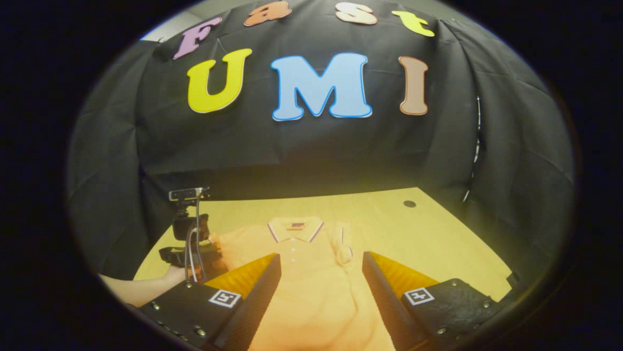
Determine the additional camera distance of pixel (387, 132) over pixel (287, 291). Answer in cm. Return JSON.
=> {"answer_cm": 30.9}
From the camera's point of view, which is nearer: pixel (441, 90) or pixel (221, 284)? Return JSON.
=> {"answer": "pixel (221, 284)"}
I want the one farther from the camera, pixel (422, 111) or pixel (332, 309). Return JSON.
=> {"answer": "pixel (422, 111)"}
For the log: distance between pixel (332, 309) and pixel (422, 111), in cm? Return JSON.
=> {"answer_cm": 78.5}
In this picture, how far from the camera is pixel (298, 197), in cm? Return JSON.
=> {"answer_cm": 68.8}
